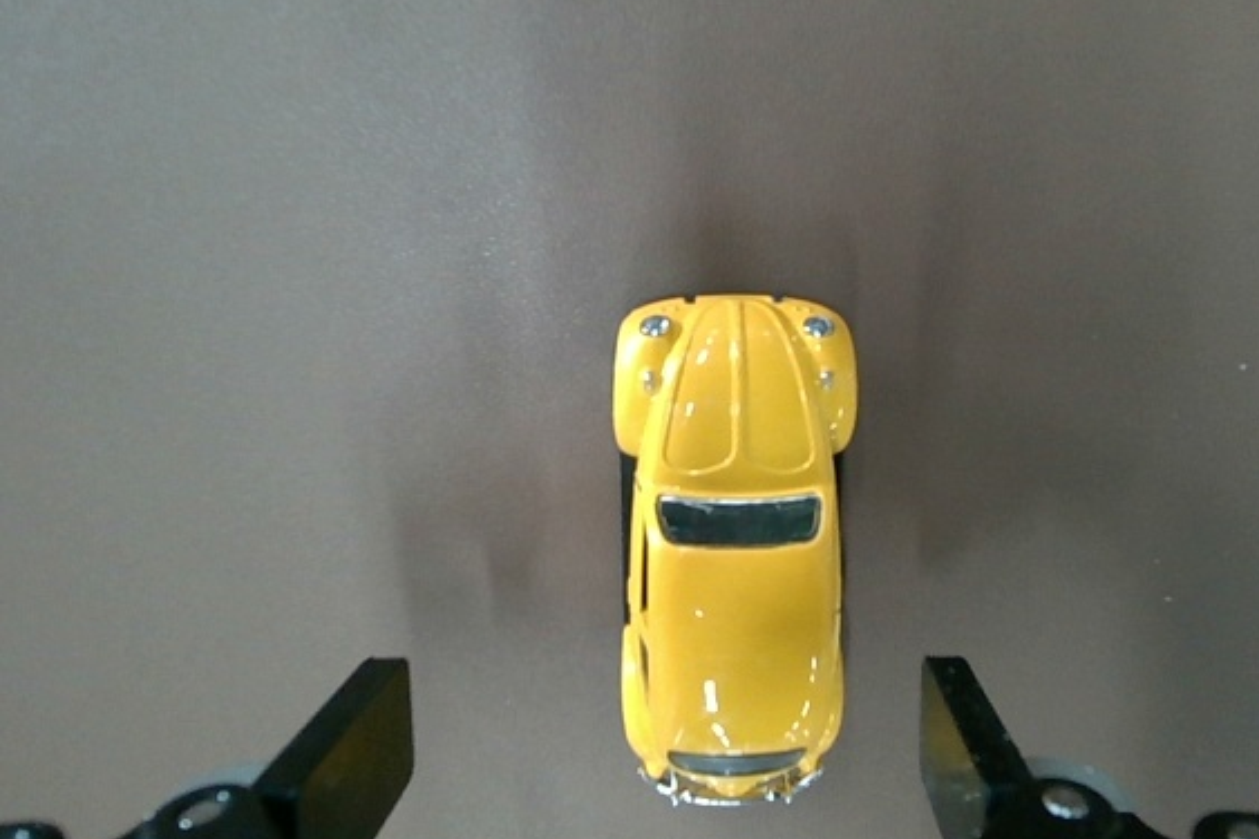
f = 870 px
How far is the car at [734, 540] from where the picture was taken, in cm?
15.3
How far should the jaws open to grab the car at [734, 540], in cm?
4.2
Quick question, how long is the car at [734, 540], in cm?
10.1
